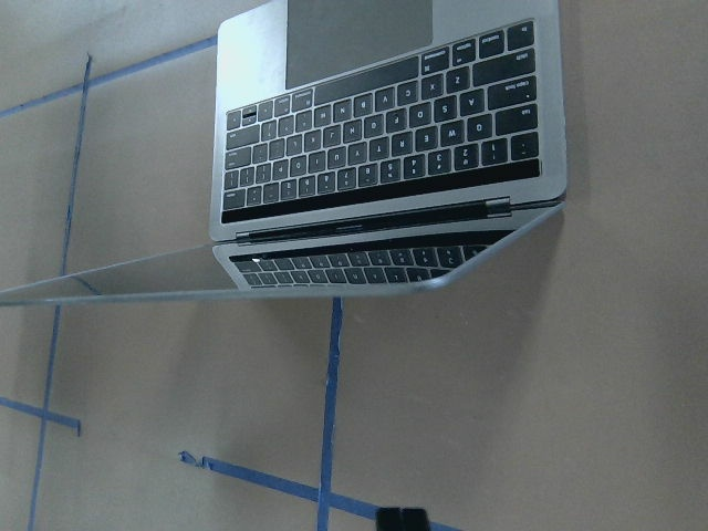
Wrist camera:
Input: Depth to point (450, 103), please. Give it in centimeters. Just the number.
Output: 35.2
Input: What's the camera's distance to point (477, 314)? Give it in centimeters. Just the number.
Output: 33.2
Input: Point (273, 357) — depth? Give it in centimeters. Just the number.
Output: 42.0
Input: In this picture, how far from the camera is point (97, 125)? Give it in centimeters. Just the number.
Output: 60.5
Input: Tell me: point (492, 127) or point (106, 340), which is nearer the camera?
Output: point (492, 127)
Input: distance camera point (507, 417)
Give it in centimeters. Just the number.
Output: 31.4
Input: What's the spatial distance between point (477, 314) and point (106, 340)? Give it in centimeters. Just the number.
Output: 40.7
